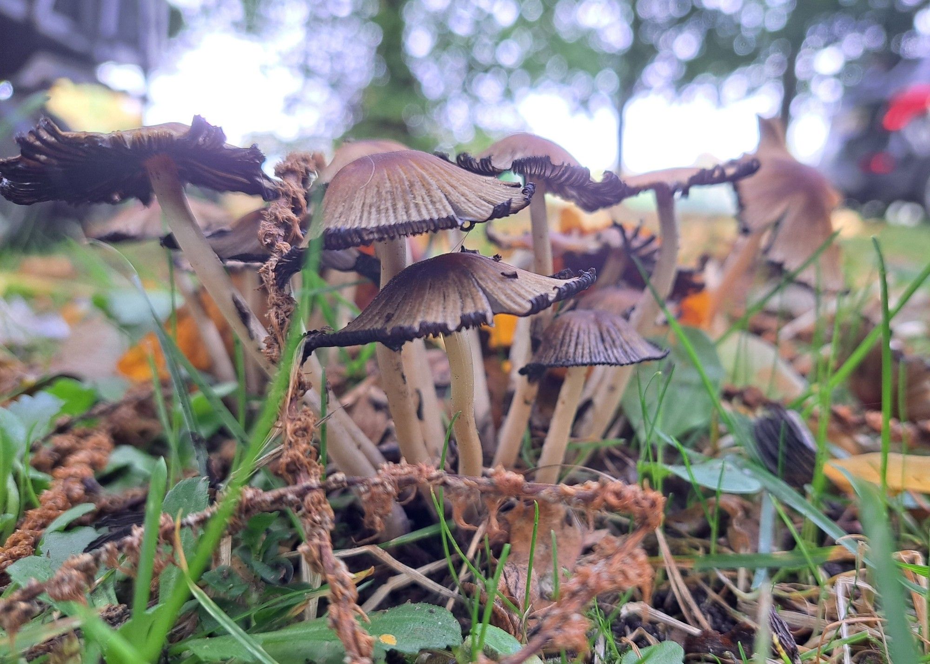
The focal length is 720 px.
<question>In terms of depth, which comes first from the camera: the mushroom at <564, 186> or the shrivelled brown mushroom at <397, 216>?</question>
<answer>the shrivelled brown mushroom</answer>
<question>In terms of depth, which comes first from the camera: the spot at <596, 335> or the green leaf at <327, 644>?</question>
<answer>the green leaf at <327, 644></answer>
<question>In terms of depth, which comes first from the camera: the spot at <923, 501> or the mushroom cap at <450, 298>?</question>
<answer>the mushroom cap at <450, 298></answer>
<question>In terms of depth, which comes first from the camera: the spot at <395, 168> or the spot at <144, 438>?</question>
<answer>the spot at <395, 168></answer>
